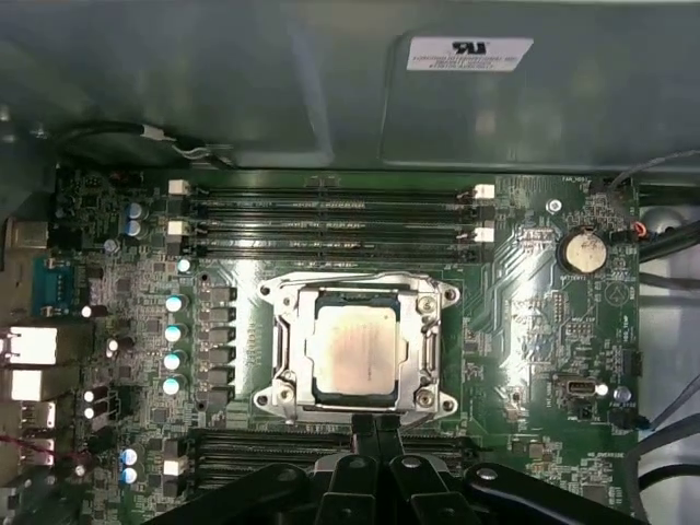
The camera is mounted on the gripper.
Prompt: Quick one: depth of the cpu cover near [287, 329]? (Unit: centimetres)
Response: 21.7

Prompt: Quick one: depth of the surface at [419, 276]? (Unit: centimetres)
Response: 21.8

Prompt: Quick one: depth of the surface at [515, 61]? (Unit: centimetres)
Response: 11.5

Prompt: Quick one: depth of the surface at [411, 275]? (Unit: centimetres)
Response: 21.8

Prompt: Quick one: depth of the surface at [464, 123]? (Unit: centimetres)
Response: 16.3

Prompt: Quick one: depth of the surface at [429, 240]? (Unit: centimetres)
Response: 21.9

Prompt: Estimate the distance from the camera to the surface at [534, 468]. (Unit: centimetres)
Response: 21.6

Prompt: Camera distance of the surface at [578, 210]? (Unit: centimetres)
Response: 22.0

